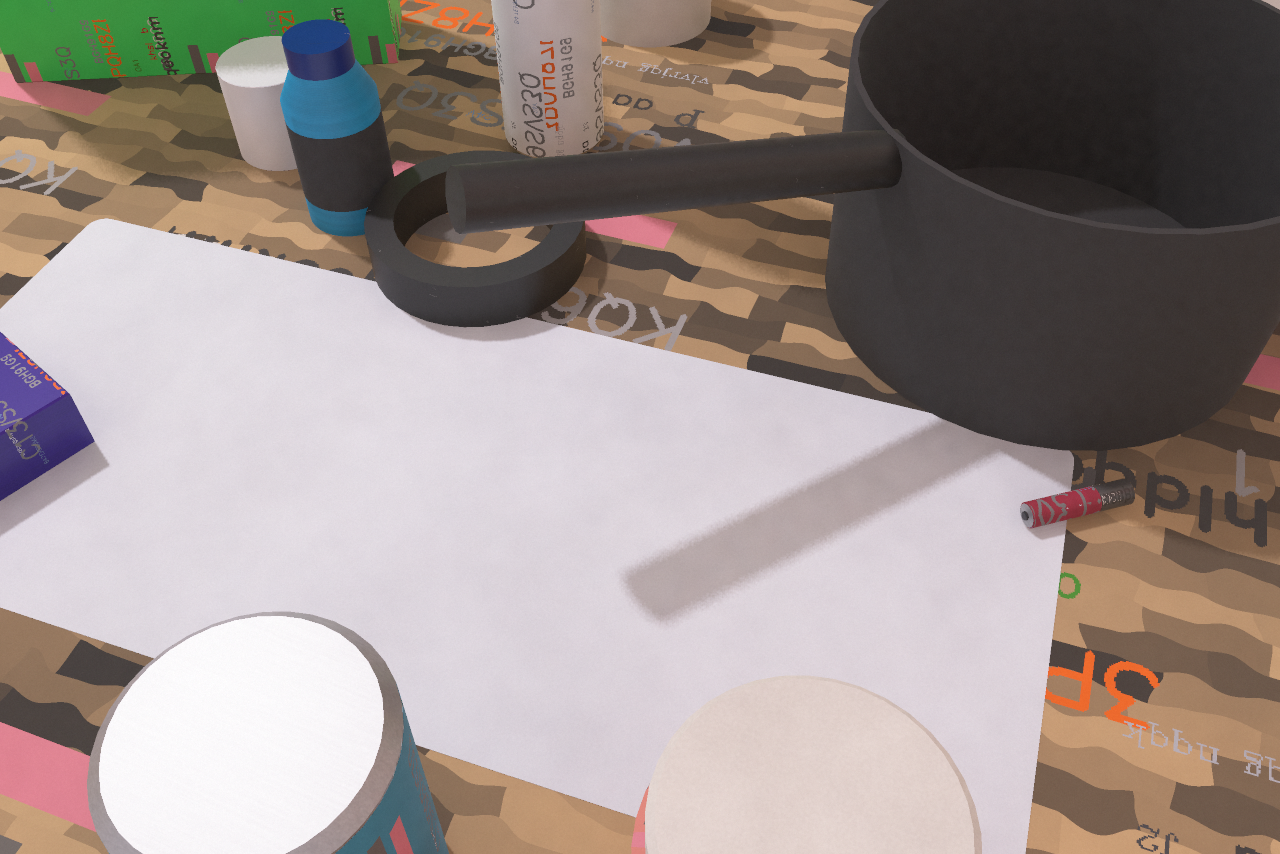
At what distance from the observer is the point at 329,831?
264 mm

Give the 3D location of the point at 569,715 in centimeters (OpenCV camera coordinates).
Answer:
(-2.4, 9.9, 40.3)

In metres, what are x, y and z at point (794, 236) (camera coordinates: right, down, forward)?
(0.076, -0.094, 0.576)

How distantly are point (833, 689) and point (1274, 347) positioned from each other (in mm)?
367

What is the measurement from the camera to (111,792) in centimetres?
26.9

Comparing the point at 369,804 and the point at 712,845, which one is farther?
the point at 369,804

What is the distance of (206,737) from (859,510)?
0.876 feet

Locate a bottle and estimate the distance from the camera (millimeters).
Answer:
[333, 126], 531 millimeters

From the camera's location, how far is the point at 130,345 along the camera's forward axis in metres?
0.53

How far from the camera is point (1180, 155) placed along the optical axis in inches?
22.03

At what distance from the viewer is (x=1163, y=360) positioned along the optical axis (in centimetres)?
44.3

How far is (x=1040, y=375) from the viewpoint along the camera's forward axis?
454 mm

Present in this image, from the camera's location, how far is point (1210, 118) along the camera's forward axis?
0.54 meters

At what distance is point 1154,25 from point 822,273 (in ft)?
0.61

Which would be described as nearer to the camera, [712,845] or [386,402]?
[712,845]

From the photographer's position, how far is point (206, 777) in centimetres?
27.1

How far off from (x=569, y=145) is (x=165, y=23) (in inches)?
9.62

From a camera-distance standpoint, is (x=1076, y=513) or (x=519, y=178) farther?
(x=1076, y=513)
